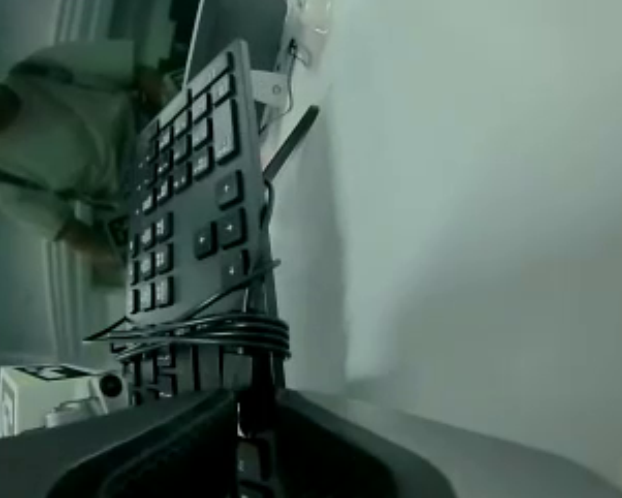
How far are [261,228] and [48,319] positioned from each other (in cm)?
370.5

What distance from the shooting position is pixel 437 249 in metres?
0.114

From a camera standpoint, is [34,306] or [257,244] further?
[34,306]

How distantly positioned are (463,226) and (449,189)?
1.6cm

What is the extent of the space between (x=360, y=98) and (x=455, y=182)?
100 millimetres

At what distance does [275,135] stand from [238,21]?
0.488ft

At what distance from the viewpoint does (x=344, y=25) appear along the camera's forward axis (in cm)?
20.6

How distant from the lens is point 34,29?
5.275 feet

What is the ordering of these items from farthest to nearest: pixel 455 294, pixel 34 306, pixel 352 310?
pixel 34 306
pixel 352 310
pixel 455 294

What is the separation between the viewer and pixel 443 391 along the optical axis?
0.100 meters

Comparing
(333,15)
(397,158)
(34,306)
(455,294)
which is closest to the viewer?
(455,294)

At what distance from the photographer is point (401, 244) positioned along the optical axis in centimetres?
13.5

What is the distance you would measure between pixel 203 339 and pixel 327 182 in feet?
0.465

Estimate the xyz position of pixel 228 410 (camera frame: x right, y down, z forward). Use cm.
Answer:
(-2.5, 5.3, 9.3)

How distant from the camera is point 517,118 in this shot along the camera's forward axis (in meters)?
0.083

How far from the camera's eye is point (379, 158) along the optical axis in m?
0.158

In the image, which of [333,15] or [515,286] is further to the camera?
[333,15]

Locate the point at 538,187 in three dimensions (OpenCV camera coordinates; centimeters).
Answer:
(6.2, -1.6, 7.7)

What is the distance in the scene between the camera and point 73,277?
2570 millimetres

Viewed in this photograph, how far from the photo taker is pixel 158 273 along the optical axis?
13.1cm

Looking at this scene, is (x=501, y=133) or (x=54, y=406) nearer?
(x=501, y=133)

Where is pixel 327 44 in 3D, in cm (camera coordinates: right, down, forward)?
(1.9, -17.0, 23.3)

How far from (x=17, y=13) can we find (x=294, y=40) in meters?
3.056
